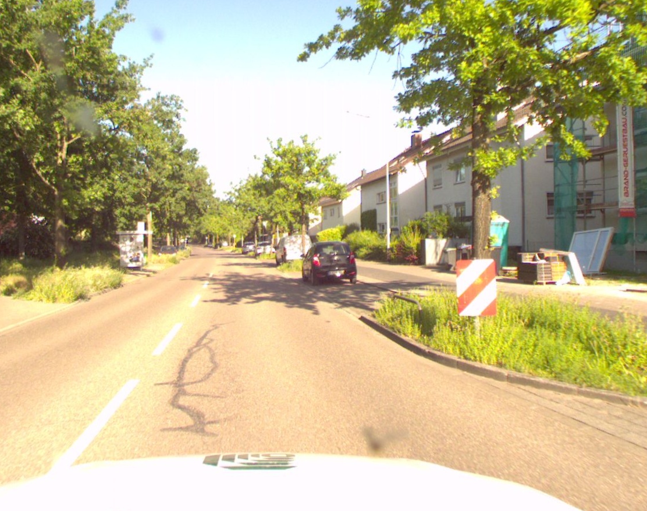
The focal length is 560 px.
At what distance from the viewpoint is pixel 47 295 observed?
49.0 ft

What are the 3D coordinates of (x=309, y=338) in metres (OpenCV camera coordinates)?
(-0.31, 1.31, 9.16)

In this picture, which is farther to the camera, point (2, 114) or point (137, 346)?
point (2, 114)

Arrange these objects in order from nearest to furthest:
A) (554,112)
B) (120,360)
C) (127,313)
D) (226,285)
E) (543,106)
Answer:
(120,360)
(554,112)
(543,106)
(127,313)
(226,285)

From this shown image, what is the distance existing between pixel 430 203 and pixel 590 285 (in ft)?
86.7

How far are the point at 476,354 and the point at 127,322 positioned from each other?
676cm

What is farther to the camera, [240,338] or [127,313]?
[127,313]

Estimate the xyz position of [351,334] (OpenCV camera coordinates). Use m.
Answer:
(0.37, 1.28, 9.50)

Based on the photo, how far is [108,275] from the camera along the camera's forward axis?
1995cm

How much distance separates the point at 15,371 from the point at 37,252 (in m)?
41.1

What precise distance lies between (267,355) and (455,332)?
2.54 metres

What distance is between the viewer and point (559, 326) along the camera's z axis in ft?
26.2

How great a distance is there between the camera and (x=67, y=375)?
250 inches

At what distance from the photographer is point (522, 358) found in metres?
6.96

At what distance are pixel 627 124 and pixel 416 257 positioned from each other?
11635mm

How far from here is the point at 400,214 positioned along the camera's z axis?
160ft

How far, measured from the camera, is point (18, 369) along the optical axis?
22.2 ft

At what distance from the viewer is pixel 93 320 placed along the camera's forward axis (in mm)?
11278

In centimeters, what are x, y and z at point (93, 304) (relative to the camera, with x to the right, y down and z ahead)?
(-635, 133, 1464)

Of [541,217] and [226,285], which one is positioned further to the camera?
[541,217]

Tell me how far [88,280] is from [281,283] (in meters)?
6.88

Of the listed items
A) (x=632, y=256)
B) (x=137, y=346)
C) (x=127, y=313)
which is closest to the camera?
(x=137, y=346)

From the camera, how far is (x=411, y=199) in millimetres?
48990
